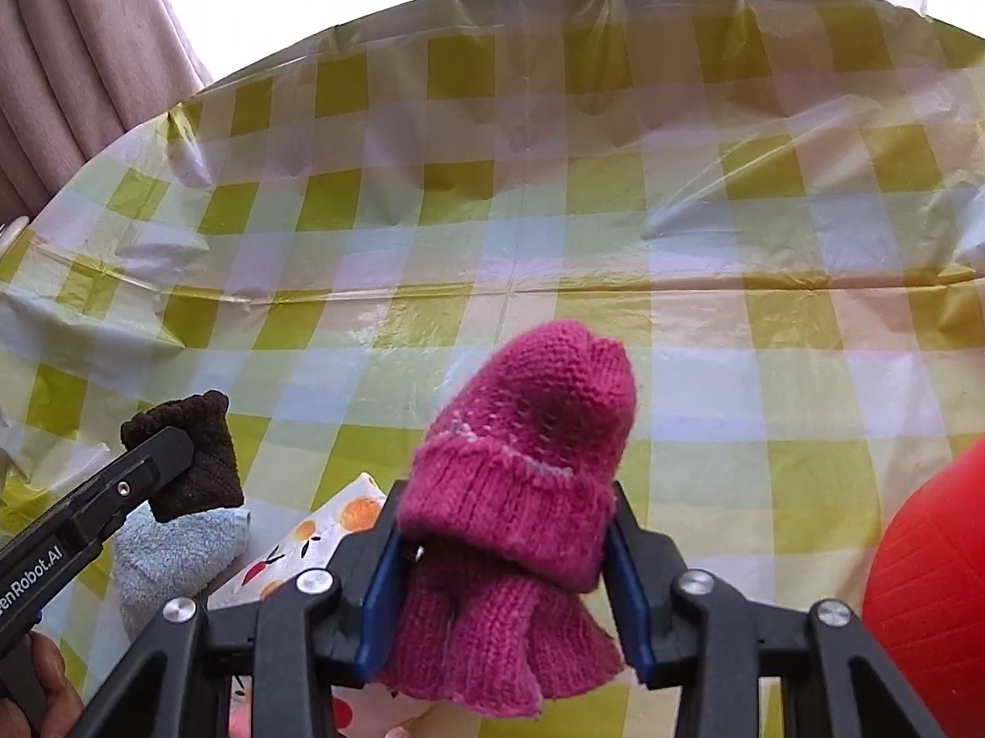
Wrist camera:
The width across the magenta knitted mitten works out to 0.042 m.
The magenta knitted mitten appears at a camera distance of 0.088 m.
